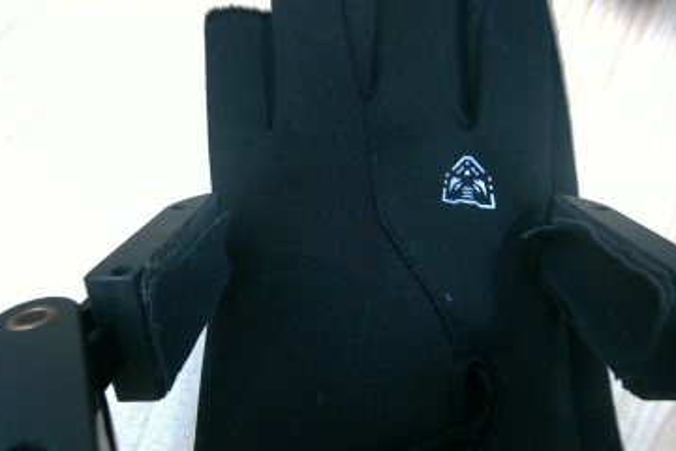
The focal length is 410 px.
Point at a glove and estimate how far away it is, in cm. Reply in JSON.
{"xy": [391, 342], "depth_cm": 9.7}
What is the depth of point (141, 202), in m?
0.122
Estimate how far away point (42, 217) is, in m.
0.120
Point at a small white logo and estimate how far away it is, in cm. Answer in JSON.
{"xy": [466, 181], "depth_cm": 11.1}
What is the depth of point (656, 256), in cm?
6.9
